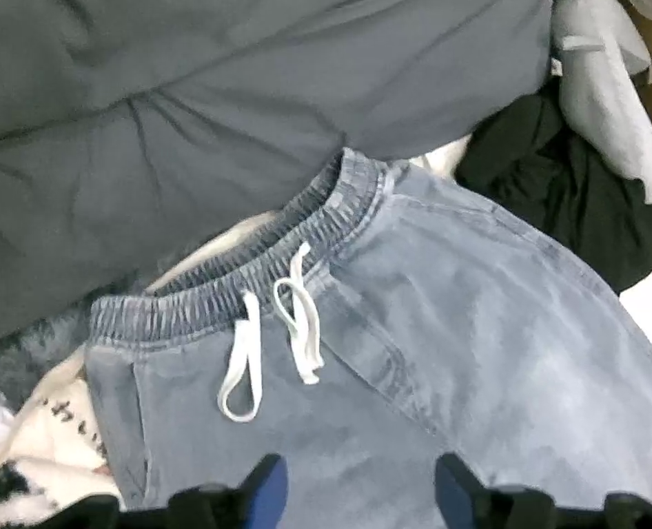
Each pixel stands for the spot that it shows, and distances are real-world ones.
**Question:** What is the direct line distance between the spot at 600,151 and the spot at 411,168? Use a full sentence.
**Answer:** The spot at 600,151 and the spot at 411,168 sit about 23.4 cm from each other.

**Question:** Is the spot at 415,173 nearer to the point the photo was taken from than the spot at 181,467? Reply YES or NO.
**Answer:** NO

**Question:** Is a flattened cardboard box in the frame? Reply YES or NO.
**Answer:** NO

